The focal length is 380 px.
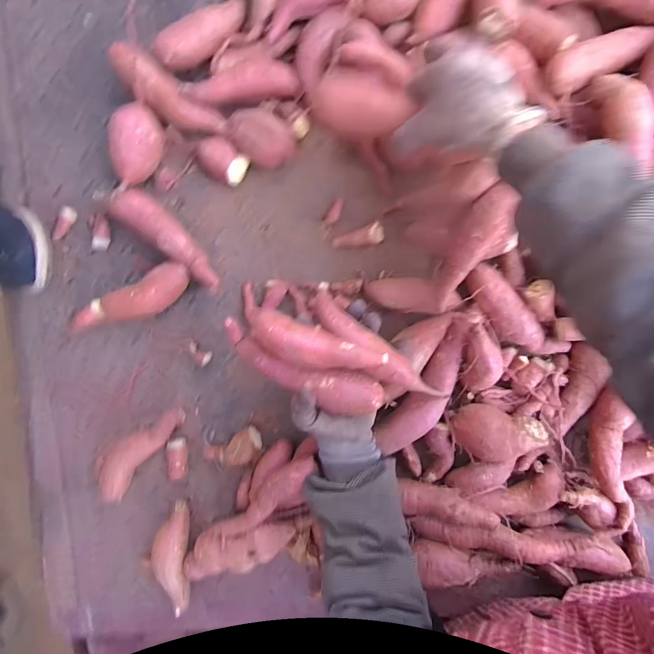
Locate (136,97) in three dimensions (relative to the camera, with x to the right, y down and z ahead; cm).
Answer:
(-23.7, -28.6, 47.7)

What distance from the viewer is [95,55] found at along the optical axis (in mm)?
525

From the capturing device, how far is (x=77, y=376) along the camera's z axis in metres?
0.556

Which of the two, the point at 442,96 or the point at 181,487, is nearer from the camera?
the point at 442,96

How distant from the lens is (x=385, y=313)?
51.2 cm

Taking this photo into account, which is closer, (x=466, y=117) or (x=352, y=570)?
(x=466, y=117)

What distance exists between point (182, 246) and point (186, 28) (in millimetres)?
269

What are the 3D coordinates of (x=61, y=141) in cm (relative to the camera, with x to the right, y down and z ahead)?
(-37.3, -26.0, 53.9)

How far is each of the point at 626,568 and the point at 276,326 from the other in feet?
1.719

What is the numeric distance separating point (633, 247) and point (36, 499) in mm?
792

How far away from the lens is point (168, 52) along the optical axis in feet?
1.560

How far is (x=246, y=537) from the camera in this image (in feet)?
1.590

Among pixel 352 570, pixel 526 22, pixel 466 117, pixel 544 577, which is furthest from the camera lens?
pixel 544 577

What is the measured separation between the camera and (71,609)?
22.55 inches

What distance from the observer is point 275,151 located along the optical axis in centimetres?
47.9

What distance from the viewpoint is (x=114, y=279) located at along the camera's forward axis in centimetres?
54.2

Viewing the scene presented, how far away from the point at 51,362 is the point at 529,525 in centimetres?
69.4

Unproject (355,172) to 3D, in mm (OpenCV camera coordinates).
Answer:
(38, -204, 509)

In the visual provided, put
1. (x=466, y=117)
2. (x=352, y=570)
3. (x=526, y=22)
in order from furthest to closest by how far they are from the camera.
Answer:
(x=526, y=22) → (x=352, y=570) → (x=466, y=117)

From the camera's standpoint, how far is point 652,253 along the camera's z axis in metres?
0.252

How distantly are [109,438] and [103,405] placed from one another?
0.048 metres

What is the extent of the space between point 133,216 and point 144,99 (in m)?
0.149

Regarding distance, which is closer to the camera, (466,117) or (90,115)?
(466,117)
